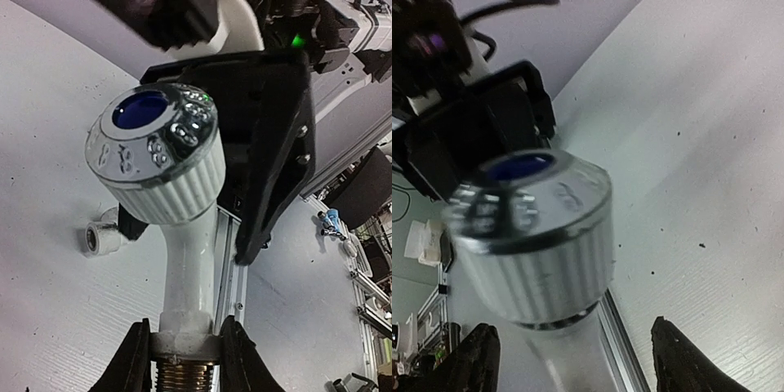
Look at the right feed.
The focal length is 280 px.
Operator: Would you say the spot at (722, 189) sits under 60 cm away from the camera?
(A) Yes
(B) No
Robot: (A) Yes
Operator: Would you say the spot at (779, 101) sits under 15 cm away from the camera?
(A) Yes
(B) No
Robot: (B) No
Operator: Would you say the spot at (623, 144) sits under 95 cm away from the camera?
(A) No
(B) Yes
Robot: (B) Yes
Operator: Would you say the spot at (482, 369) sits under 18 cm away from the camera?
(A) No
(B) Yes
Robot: (B) Yes
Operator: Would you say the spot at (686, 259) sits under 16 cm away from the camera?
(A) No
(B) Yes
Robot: (A) No
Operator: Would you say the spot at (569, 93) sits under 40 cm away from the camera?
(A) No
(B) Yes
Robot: (A) No
